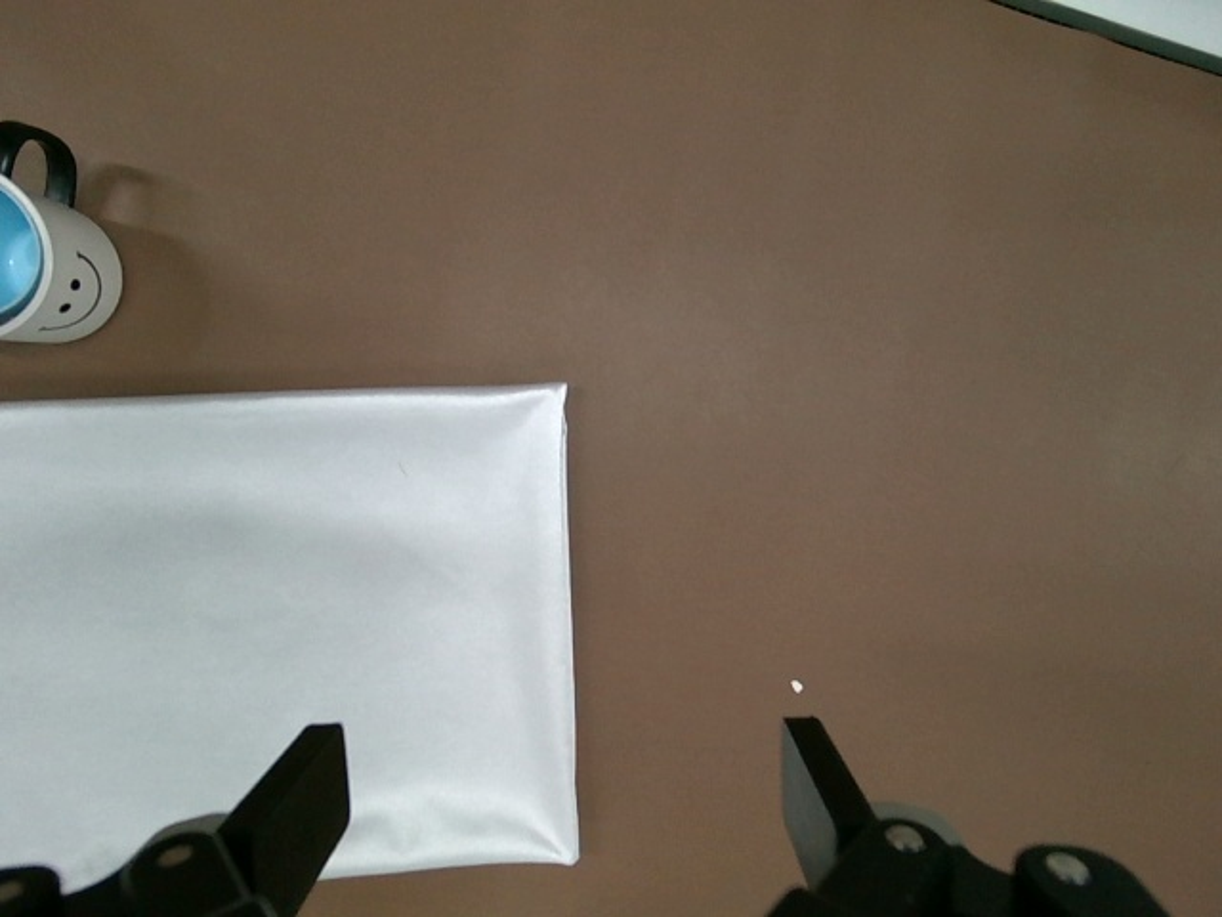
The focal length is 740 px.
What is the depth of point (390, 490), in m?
0.508
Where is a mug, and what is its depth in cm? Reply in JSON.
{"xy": [62, 272], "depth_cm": 40.7}
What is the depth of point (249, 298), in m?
0.489
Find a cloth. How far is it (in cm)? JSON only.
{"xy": [235, 572], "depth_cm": 50.0}
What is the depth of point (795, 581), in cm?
55.9
